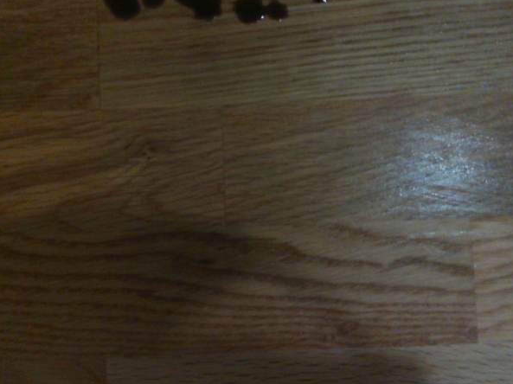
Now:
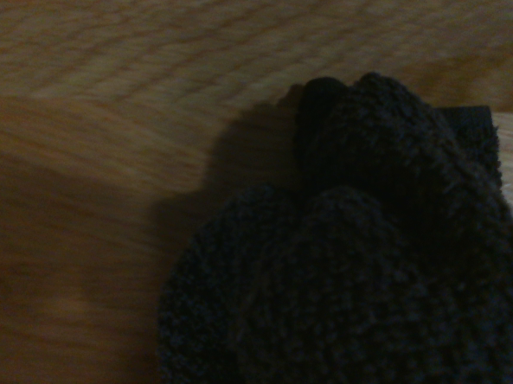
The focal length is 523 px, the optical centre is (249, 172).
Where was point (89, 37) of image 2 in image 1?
out of view
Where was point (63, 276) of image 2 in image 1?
out of view
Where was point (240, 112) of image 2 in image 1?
out of view
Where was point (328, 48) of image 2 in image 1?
out of view
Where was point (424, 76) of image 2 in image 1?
out of view
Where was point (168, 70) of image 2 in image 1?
out of view
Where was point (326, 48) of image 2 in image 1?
out of view
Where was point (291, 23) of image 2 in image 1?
out of view
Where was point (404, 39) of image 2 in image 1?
out of view
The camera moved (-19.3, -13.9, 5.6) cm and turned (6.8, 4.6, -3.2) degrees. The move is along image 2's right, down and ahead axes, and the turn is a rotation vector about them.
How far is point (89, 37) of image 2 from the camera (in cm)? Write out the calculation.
In image 1: out of view, so can't triangulate
Estimated depth ≈ 17.2 cm
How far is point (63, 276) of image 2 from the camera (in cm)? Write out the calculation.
In image 1: out of view, so can't triangulate
Estimated depth ≈ 16.0 cm
